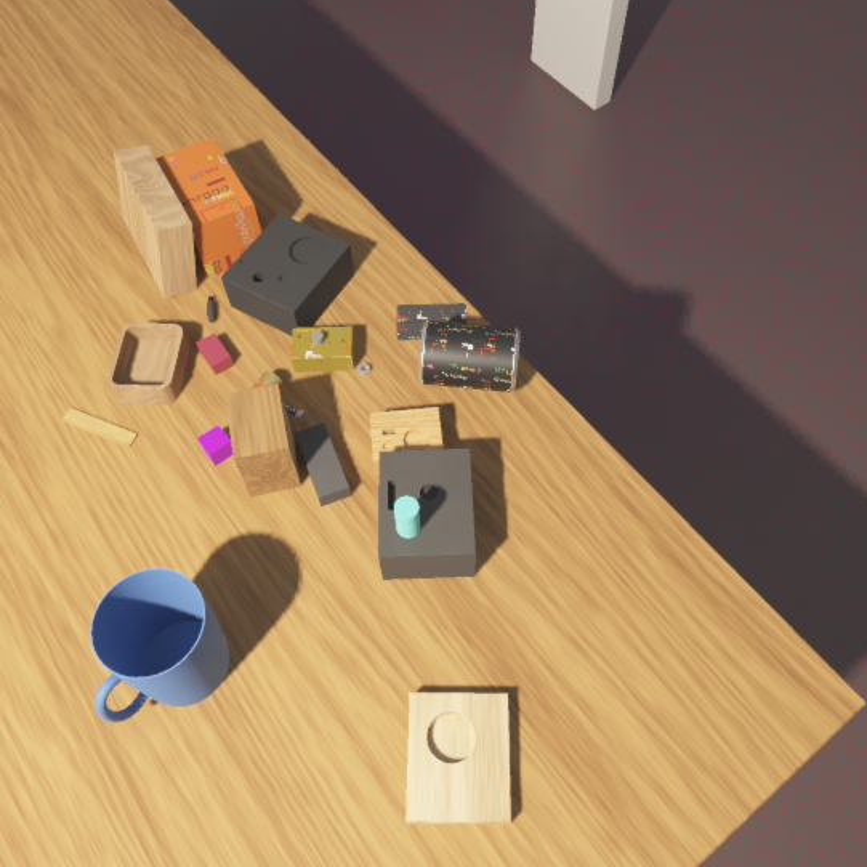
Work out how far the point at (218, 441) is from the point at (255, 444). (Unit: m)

About 0.092 meters

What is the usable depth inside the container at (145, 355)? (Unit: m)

About 0.027 meters

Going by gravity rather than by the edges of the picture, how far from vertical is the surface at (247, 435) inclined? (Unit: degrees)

About 90°

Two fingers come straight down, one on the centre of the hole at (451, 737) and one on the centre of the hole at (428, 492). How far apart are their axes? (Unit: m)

About 0.231 meters

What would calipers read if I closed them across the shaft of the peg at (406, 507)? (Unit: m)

About 0.024 meters

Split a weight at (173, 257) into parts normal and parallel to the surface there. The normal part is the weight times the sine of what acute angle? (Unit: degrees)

About 0°

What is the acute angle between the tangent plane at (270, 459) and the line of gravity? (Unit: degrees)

About 2°

